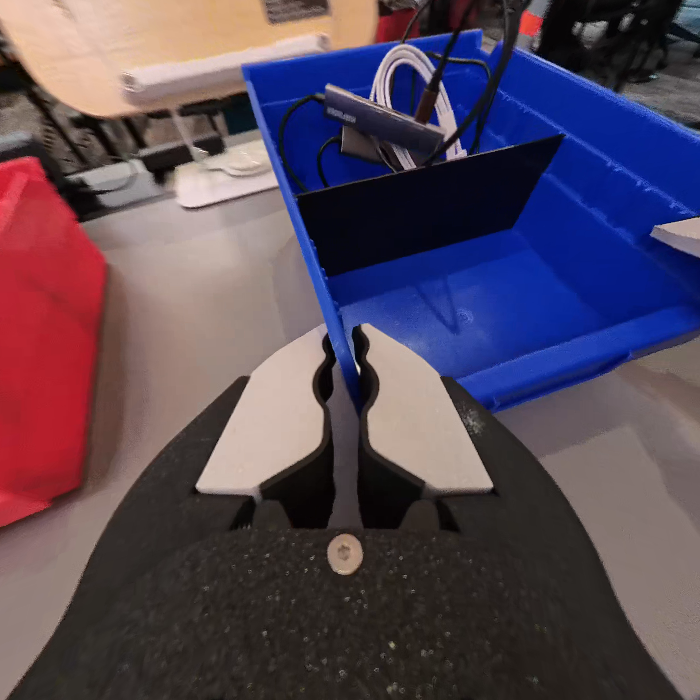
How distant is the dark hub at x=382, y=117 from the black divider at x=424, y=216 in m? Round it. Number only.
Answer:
0.08
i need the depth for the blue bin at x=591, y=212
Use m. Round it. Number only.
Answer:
0.20
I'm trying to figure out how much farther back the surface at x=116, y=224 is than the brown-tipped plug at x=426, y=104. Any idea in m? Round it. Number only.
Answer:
0.17
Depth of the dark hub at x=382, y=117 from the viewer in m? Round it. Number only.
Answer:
0.23
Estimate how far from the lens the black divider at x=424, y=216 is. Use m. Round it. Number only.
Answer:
0.23
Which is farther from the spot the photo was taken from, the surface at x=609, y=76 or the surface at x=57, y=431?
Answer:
surface at x=609, y=76
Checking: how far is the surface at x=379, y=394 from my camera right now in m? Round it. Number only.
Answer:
0.09
